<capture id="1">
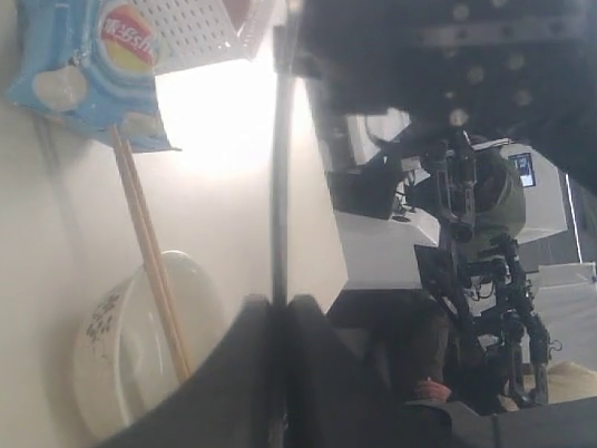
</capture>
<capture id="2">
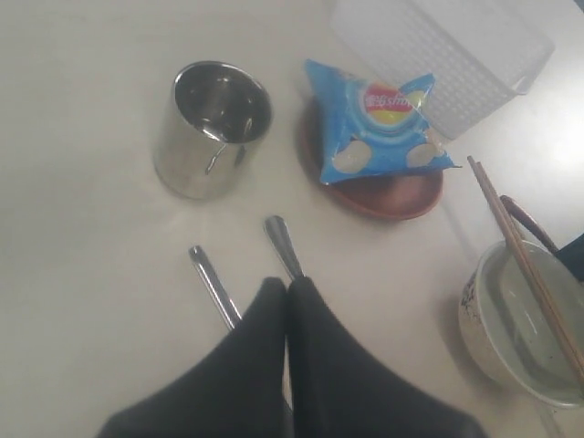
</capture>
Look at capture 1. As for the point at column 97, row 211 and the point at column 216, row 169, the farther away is the point at column 216, row 169.
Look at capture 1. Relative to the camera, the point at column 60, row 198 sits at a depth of 13.4 in.
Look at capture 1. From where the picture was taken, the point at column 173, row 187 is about 18.6 in away.
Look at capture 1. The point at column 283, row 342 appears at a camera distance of 4.1 in.
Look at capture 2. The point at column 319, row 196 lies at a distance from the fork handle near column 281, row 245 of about 2.6 in.
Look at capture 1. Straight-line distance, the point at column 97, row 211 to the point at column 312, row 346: 12.4 in.
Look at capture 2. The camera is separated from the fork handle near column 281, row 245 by 13.8 in.
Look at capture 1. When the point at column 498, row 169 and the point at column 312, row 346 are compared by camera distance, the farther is the point at column 498, row 169.
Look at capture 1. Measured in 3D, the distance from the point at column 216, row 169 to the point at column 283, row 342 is 18.6 in.
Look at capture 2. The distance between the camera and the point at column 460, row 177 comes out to 18.9 in.
